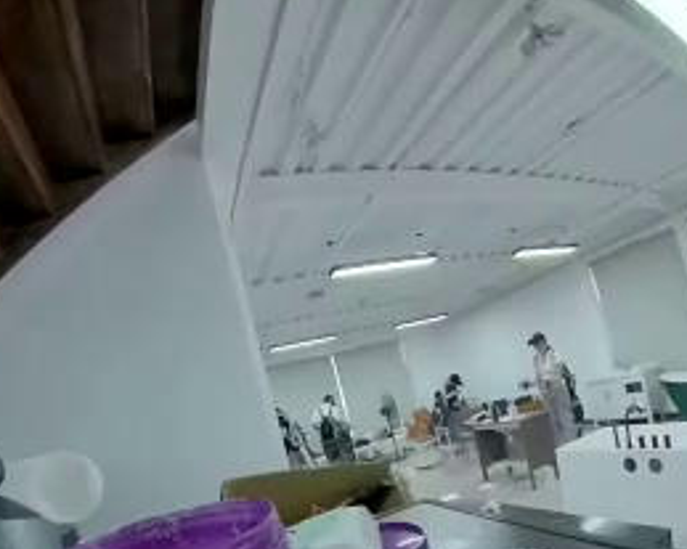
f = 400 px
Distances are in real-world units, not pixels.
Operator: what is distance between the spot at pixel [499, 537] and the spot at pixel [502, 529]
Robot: 0.03 metres
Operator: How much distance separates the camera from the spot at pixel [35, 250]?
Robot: 1.36 metres
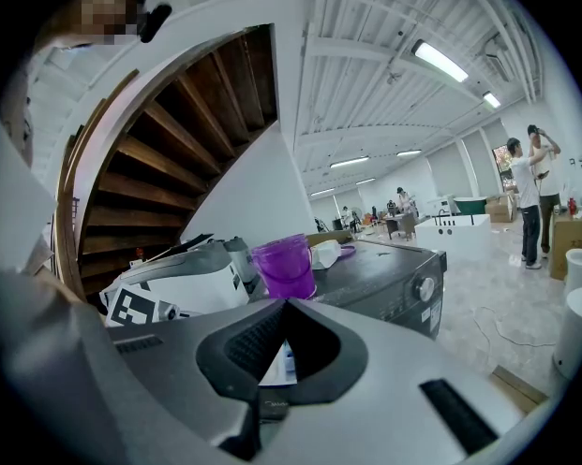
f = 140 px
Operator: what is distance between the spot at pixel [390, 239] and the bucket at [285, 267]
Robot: 4.52 metres
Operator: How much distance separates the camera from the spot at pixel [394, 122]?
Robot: 2.17 metres
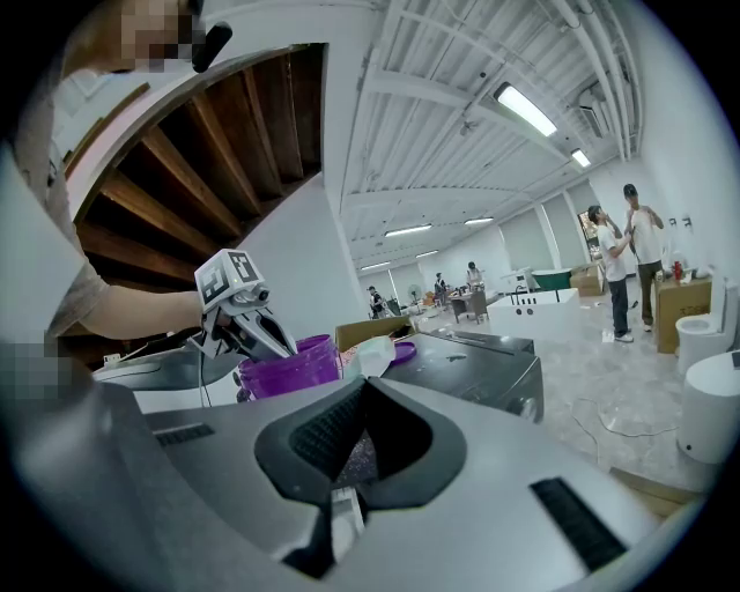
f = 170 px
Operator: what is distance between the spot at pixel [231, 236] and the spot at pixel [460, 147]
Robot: 2.83 metres
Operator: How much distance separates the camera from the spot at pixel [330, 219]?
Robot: 1.67 metres
